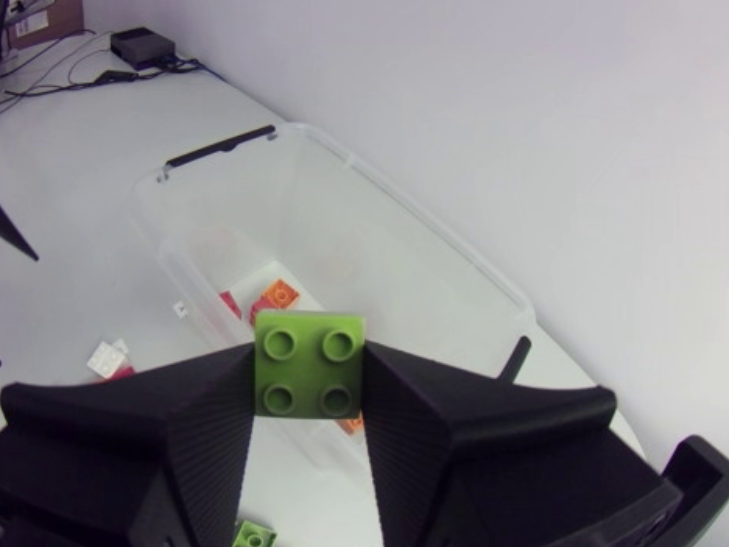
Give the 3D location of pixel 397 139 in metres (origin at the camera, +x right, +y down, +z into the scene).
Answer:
(0.057, -0.210, 0.532)

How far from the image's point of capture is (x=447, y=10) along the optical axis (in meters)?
0.37

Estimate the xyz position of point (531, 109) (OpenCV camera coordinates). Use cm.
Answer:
(22.3, -20.3, 38.6)

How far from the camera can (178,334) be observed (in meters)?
0.33

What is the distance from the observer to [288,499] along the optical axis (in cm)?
27.5

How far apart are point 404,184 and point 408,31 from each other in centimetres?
24.7

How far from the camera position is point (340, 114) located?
1.869 ft

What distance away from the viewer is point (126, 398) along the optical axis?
0.146 feet

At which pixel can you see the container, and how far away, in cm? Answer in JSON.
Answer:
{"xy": [405, 212], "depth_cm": 29.5}

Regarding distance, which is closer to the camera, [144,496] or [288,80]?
[144,496]

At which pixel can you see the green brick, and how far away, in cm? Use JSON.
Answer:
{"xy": [313, 368], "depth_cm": 10.1}

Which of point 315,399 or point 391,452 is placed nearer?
point 391,452

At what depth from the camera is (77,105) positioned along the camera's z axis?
0.50 meters

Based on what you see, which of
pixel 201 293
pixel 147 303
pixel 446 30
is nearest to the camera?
pixel 201 293

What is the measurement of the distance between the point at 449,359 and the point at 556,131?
1.023 ft

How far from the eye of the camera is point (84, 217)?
1.204 ft

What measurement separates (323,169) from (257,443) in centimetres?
26.9

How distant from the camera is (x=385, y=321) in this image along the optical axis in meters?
0.36
